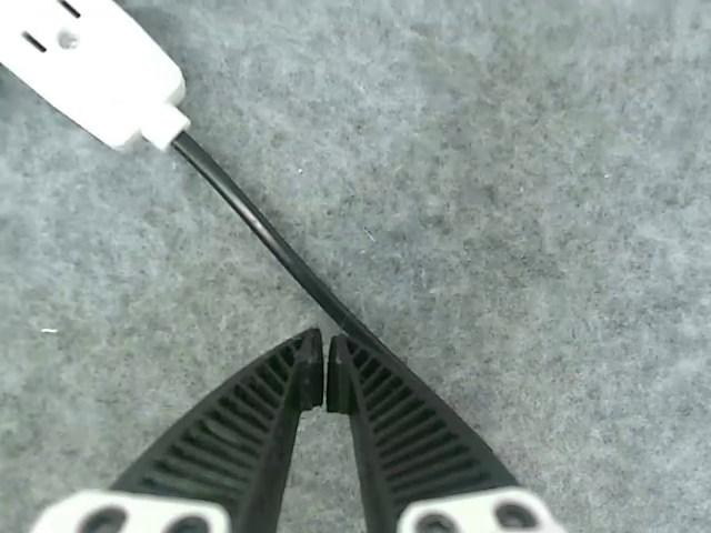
Operator: For this image, determine the depth of pixel (554, 162).
Robot: Around 16.9 centimeters.
Operator: Tell me how far into the scene pixel (642, 446) sits, measured from the camera.
Robot: Around 17.2 centimeters.
Operator: What's the distance from my viewpoint to pixel (174, 511)?
Robot: Around 7.1 centimeters.
